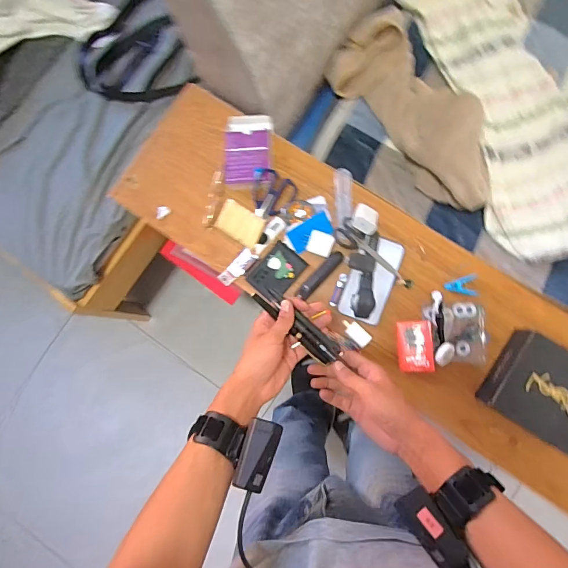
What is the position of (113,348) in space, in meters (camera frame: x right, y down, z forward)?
(-0.664, 0.249, 1.493)

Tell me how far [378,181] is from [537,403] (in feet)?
1.865

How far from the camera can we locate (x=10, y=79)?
1.016m

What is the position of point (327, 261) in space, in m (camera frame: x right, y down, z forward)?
(0.082, -0.044, 0.732)

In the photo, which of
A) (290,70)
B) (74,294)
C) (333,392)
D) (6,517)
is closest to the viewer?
(333,392)

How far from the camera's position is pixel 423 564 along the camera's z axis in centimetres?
37.9

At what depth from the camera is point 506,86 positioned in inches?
36.14

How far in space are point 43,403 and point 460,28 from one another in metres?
1.805

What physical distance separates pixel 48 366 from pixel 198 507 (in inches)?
52.22

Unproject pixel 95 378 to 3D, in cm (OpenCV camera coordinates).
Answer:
(-74.1, 37.2, 150.7)

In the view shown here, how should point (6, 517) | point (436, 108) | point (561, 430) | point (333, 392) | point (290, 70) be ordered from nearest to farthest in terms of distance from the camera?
point (333, 392) < point (561, 430) < point (290, 70) < point (436, 108) < point (6, 517)

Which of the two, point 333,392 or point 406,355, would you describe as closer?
point 333,392

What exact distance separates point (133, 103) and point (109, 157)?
0.157 meters

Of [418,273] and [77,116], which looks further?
[77,116]

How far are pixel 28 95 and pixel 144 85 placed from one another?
32.6cm

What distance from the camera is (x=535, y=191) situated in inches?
35.73

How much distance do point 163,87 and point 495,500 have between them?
1.106 m

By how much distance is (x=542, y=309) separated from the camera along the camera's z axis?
0.698m

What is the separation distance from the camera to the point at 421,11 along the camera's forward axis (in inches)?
39.39

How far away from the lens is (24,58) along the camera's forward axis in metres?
1.007

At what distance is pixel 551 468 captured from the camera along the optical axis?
0.671 m

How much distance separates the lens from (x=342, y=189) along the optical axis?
76.2 cm
